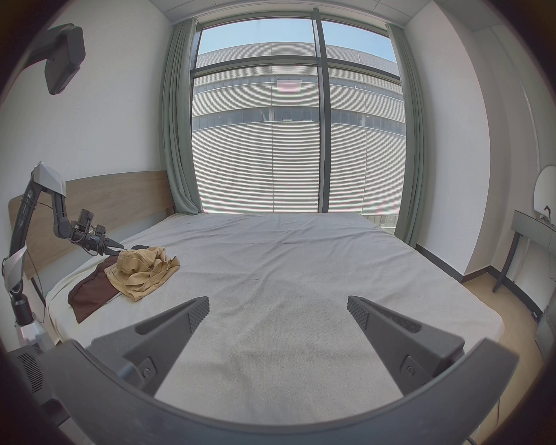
<question>Can you tell how far the spot at (371, 101) is from the camera? Use a full sentence.</question>
<answer>The spot at (371, 101) is at a depth of 114.7 cm.</answer>
<question>Distance, the spot at (314, 332) to the spot at (279, 242)? Use a full sentence.</question>
<answer>Measured point to point, the spot at (314, 332) and the spot at (279, 242) are 53.6 cm apart.</answer>
<question>What's the depth of the spot at (198, 188) in this frame? Use a full sentence.</question>
<answer>The spot at (198, 188) sits 148.6 cm from the camera.</answer>
